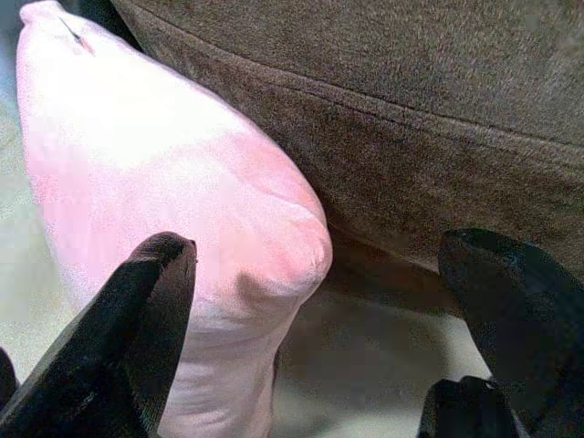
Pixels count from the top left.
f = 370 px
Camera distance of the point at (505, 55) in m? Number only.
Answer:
0.114
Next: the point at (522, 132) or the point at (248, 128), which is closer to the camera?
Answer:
point at (522, 132)
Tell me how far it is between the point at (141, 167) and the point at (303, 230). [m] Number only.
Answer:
0.082
